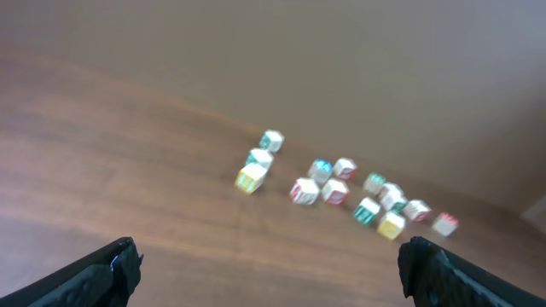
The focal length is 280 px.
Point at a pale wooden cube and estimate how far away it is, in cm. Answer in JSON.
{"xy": [304, 193], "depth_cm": 42.6}
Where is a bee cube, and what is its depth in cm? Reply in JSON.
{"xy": [393, 222], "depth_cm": 45.3}
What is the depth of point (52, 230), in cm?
24.7
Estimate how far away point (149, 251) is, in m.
0.27
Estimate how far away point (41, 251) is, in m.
0.23
